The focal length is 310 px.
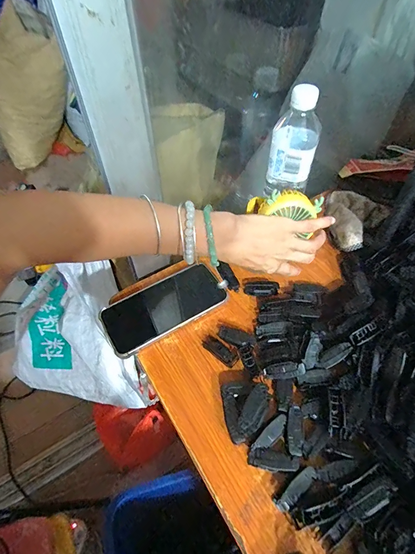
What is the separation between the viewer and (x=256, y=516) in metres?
0.295

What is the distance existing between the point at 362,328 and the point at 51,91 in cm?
169.8

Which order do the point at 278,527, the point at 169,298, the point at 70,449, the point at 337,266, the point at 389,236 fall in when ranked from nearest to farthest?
the point at 278,527, the point at 389,236, the point at 337,266, the point at 169,298, the point at 70,449

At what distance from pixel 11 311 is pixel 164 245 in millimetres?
1082

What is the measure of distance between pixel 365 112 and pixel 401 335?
68.0 centimetres

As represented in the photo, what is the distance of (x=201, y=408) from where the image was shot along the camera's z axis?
0.355 meters

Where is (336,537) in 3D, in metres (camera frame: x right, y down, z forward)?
(0.113, 0.228, 0.273)

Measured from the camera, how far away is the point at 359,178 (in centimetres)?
56.3

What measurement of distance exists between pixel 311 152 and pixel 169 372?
13.56 inches

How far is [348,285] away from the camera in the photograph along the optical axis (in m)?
0.431

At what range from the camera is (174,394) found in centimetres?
36.5

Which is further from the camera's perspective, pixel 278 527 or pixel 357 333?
pixel 357 333

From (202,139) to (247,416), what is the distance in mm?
559

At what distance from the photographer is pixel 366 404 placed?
1.080 feet

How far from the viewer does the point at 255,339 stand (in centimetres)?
39.4

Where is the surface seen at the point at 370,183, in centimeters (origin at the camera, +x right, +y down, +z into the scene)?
(29.3, -16.8, 55.8)

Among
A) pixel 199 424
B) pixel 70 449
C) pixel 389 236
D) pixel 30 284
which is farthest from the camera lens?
pixel 30 284

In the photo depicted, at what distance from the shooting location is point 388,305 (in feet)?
1.268

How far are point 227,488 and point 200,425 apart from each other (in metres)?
0.064

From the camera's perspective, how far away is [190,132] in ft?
2.095

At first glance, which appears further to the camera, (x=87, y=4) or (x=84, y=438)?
(x=84, y=438)

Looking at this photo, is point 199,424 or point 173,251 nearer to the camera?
point 173,251

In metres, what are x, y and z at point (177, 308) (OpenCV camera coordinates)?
(-0.056, 0.059, 0.576)
